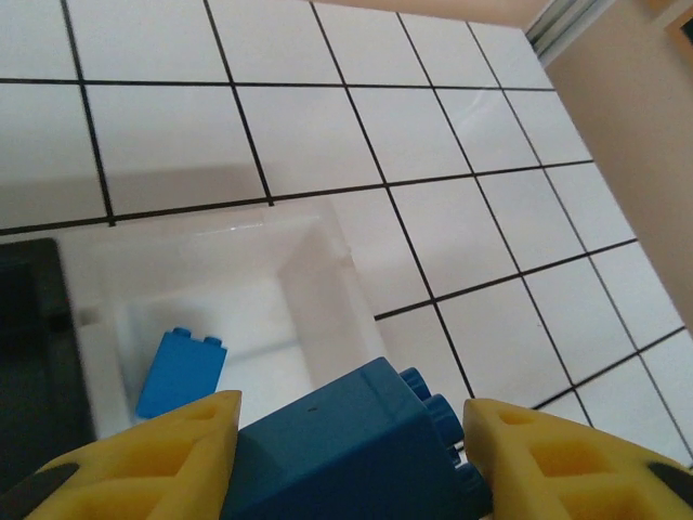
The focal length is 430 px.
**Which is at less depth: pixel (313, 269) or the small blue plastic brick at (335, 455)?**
small blue plastic brick at (335, 455)

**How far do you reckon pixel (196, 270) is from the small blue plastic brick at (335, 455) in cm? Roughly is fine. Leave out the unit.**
17

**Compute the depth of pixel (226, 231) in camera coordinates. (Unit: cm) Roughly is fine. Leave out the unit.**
19

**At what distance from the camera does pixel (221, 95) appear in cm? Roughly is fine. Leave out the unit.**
32

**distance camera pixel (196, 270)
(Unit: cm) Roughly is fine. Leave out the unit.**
22

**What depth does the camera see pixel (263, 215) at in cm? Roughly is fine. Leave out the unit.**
20

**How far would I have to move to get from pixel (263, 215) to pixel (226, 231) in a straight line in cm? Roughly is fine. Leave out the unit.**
2

